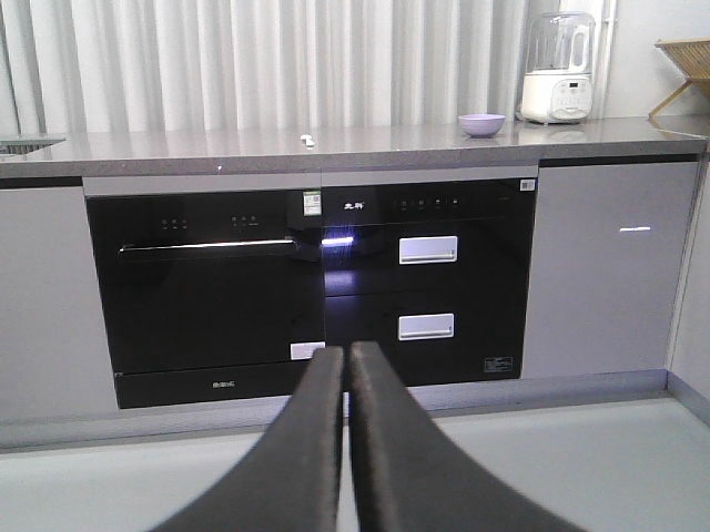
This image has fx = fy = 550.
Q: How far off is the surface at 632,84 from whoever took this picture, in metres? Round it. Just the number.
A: 2.0
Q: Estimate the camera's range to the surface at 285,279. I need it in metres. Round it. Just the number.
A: 1.5
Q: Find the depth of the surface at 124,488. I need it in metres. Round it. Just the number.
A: 1.4
